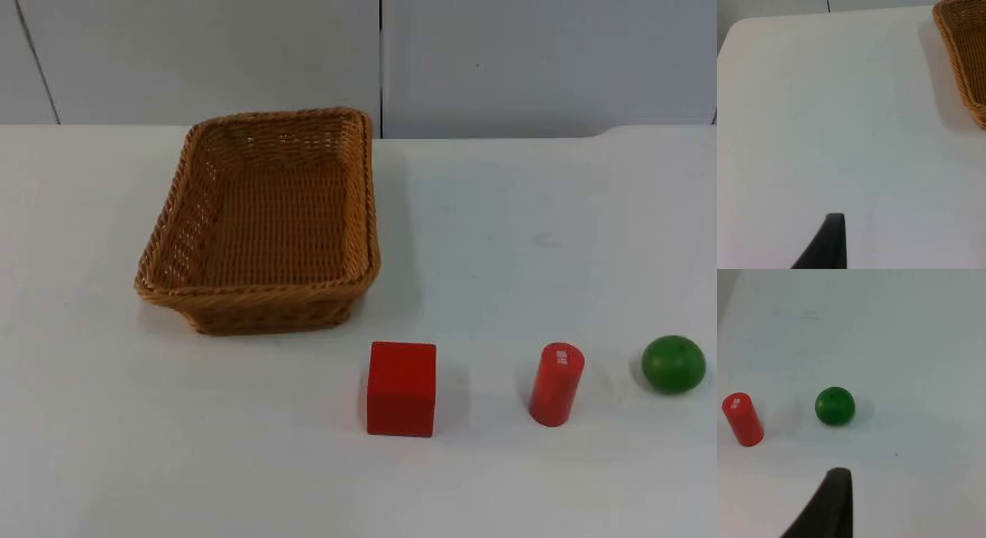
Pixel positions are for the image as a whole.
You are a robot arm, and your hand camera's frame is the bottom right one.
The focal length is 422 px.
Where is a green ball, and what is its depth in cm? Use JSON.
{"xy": [834, 406], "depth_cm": 44.4}
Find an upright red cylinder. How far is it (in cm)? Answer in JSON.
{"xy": [743, 419], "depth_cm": 42.4}
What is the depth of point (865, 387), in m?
0.504
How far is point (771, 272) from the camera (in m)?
0.668
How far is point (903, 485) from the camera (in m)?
0.420
